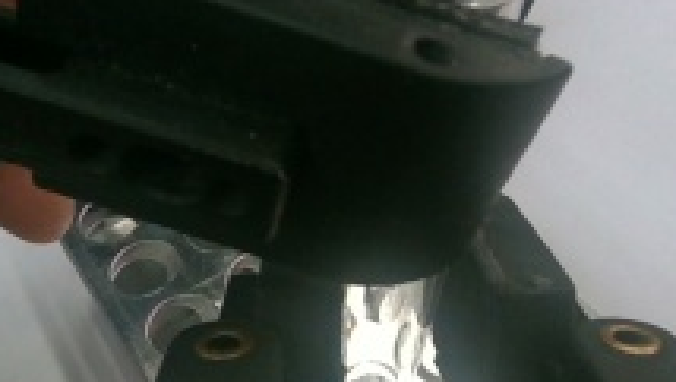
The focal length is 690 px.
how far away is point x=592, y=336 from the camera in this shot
76 mm.
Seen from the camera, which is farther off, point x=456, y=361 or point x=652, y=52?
Point x=652, y=52.
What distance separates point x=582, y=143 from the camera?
316 mm.
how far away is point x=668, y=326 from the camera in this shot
247 mm.
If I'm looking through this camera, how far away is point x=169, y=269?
183 mm.
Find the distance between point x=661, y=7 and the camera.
389 mm.
